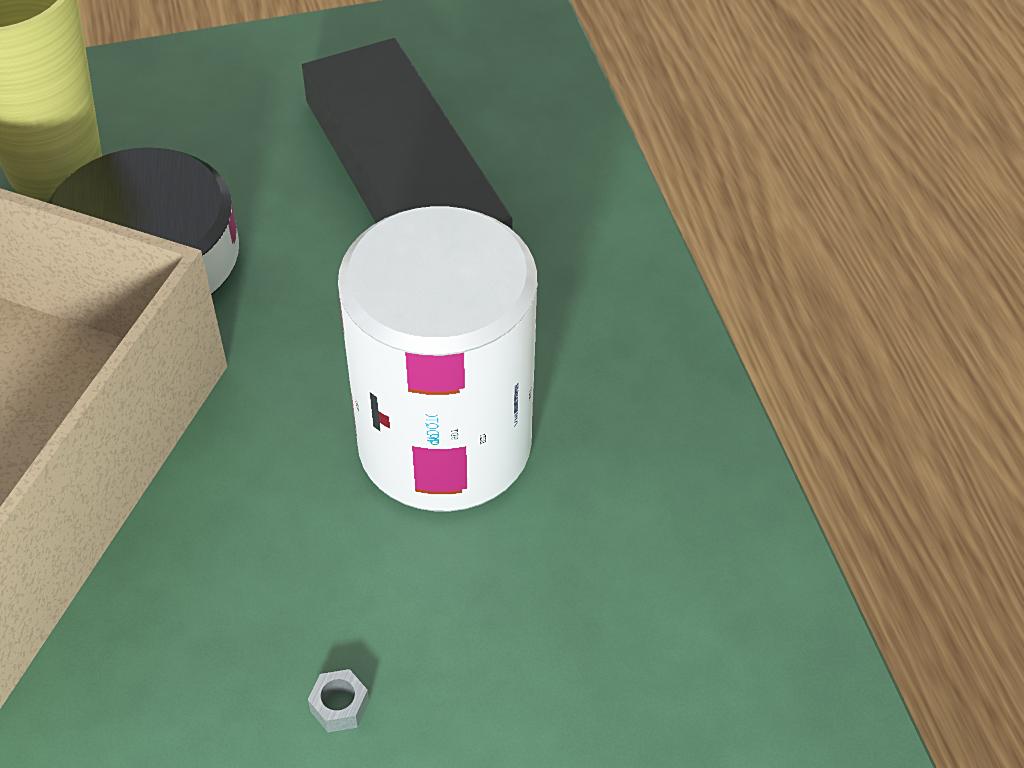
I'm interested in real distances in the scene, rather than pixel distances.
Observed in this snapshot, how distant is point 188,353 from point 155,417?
31 mm

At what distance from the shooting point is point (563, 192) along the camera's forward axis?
2.369ft

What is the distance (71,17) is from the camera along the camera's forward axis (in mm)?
648

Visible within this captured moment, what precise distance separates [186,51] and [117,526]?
0.999 feet

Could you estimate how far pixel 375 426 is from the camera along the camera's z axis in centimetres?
57.0

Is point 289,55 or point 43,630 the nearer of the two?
point 43,630

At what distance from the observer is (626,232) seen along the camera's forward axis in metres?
0.705

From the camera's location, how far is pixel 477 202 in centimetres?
67.9

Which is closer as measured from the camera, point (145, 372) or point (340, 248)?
point (145, 372)

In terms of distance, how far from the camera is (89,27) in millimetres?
1980

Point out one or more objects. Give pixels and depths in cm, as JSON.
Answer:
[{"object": "nut", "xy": [338, 685], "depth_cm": 55.0}, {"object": "block", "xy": [394, 134], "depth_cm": 70.7}]

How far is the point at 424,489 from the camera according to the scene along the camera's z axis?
0.588m

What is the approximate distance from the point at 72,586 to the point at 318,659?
0.102 meters

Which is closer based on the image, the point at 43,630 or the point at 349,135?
the point at 43,630

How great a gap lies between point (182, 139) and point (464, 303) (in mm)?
278

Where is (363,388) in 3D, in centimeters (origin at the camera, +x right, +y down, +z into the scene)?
(-5.7, 0.2, 55.8)

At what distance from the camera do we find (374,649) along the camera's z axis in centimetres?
56.5

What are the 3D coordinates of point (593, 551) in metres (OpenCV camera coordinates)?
(0.033, 0.068, 0.594)
